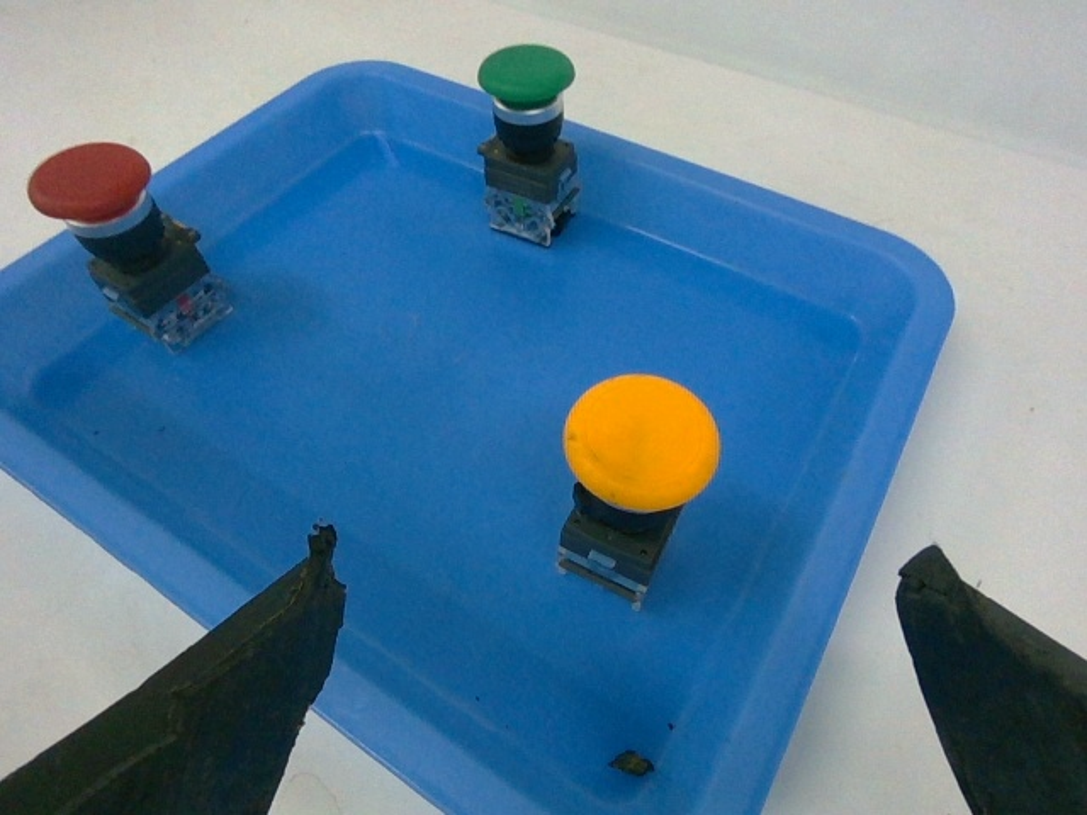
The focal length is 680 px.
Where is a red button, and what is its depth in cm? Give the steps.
Location: (90, 182)
Endpoints: (28, 183), (148, 183)
Span in pixels = 148 − 28 = 120 px
True span ≈ 3.8 cm
Distance from the camera = focal length × true span ÷ span in pixels = 680 × 3.8 ÷ 120 = 21.5 cm
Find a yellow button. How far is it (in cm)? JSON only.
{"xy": [642, 440], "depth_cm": 16.4}
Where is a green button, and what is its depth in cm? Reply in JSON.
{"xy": [525, 72], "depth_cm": 26.3}
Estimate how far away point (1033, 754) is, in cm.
7.6
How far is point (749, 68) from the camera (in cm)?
42.8
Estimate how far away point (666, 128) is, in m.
0.379
